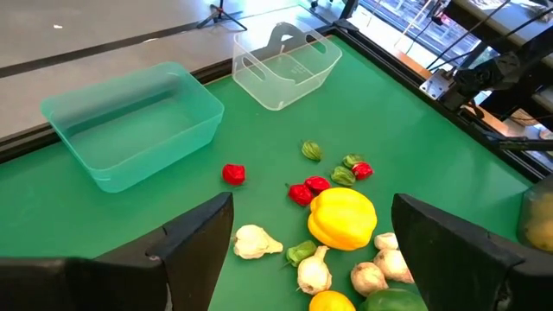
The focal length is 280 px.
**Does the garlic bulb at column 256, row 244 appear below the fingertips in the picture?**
Yes.

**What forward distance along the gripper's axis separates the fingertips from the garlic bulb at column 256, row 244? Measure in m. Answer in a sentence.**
Depth-wise, along the approach, the garlic bulb at column 256, row 244 lies in front of the fingers by 0.184 m.

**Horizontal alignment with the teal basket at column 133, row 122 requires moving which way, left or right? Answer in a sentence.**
With the gripper as reference, the teal basket at column 133, row 122 sits to the left.

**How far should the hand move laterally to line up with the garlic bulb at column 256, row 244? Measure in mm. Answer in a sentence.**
To line the gripper up with the garlic bulb at column 256, row 244, it needs to move 38 mm to the left.

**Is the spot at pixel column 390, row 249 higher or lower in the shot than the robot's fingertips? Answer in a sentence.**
In the shot, the spot at pixel column 390, row 249 appears lower than the robot's fingertips.

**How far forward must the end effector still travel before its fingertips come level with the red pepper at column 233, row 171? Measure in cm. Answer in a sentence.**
The approach depth from the fingertips to the red pepper at column 233, row 171 is about 26.4 cm.

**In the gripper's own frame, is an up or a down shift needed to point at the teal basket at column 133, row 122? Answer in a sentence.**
In gripper coordinates, the vertical direction toward the teal basket at column 133, row 122 is down.

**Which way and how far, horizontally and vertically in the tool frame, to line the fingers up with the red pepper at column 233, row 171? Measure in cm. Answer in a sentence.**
The sideways and vertical offset from the gripper's axis to the red pepper at column 233, row 171 is 7.4 cm to the left and 9.5 cm down.

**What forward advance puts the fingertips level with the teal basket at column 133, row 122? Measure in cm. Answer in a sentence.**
Depth-wise, along the approach, the teal basket at column 133, row 122 lies in front of the fingers by 30.7 cm.

